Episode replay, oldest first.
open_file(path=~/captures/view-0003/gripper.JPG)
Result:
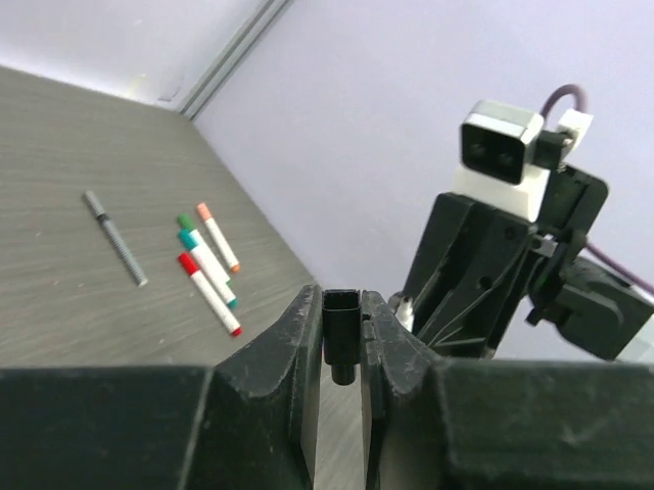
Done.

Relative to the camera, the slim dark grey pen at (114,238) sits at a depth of 48.8 cm.
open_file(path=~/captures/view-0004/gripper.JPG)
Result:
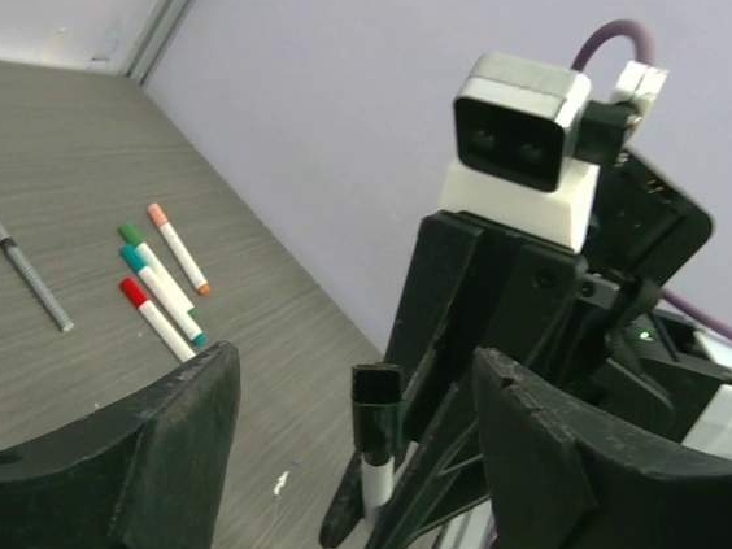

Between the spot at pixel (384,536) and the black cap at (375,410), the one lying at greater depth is the spot at pixel (384,536).
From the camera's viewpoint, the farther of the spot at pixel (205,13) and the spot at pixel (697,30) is the spot at pixel (205,13).
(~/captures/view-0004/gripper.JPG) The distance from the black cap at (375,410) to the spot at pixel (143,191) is 56.8 cm.
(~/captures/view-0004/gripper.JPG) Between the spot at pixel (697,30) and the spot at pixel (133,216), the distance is 60.6 cm.
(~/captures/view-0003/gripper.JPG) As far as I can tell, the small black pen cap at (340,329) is 14.2 cm from the camera.
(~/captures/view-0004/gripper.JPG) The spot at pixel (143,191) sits 63.4 cm from the camera.
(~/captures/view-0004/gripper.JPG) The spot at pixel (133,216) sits 59.4 cm from the camera.
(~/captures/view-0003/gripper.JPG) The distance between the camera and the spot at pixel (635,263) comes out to 62.2 cm.
